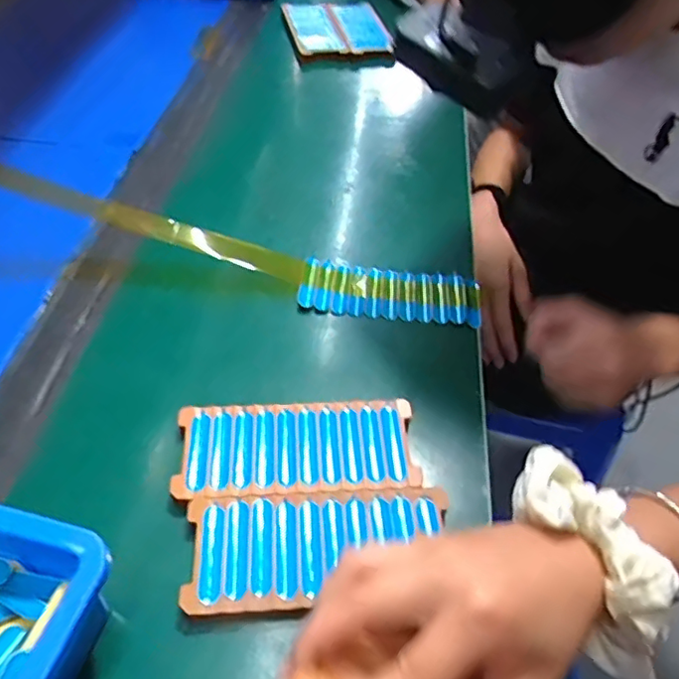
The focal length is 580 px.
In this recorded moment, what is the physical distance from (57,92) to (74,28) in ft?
0.389

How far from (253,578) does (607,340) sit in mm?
329

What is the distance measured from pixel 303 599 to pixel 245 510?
0.230 ft

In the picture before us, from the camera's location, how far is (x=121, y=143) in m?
1.108

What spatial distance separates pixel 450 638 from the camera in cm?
22.5

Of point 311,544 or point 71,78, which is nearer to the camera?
point 311,544

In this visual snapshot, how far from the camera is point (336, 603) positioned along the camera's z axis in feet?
0.815

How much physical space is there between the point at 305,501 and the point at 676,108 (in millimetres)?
445

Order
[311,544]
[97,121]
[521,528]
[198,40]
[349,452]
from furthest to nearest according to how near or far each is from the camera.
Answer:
[97,121], [198,40], [349,452], [311,544], [521,528]

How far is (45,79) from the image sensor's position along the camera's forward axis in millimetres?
1046

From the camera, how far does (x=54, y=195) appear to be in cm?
52.5

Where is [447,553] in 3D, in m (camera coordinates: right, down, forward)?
(0.047, 0.093, 0.253)

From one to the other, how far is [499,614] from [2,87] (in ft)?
3.889

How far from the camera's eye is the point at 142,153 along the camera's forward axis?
111.7 cm

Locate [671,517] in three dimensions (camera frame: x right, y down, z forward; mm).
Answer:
(173, 93, 303)

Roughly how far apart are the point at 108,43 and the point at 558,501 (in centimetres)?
107.5

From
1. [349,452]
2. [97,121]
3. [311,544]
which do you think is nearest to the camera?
[311,544]

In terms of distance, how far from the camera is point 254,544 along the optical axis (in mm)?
378

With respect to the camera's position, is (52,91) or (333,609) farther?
(52,91)

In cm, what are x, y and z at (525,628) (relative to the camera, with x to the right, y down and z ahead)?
(7.4, 11.4, 22.9)

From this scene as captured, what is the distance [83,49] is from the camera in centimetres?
102.2

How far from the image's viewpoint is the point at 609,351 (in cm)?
47.1

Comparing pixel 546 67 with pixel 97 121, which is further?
pixel 97 121
